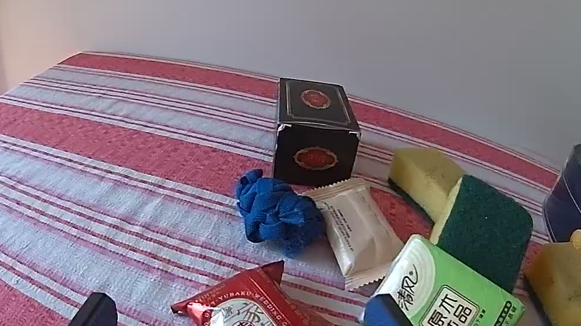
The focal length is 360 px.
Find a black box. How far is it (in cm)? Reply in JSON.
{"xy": [318, 127], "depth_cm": 22.3}
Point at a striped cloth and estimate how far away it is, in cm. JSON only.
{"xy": [93, 178], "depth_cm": 23.9}
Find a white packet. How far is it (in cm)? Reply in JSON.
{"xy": [363, 241], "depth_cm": 18.7}
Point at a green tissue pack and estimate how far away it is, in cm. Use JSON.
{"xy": [451, 304], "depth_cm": 13.3}
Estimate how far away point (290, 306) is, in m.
0.14
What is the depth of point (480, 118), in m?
0.38
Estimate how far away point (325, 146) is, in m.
0.23
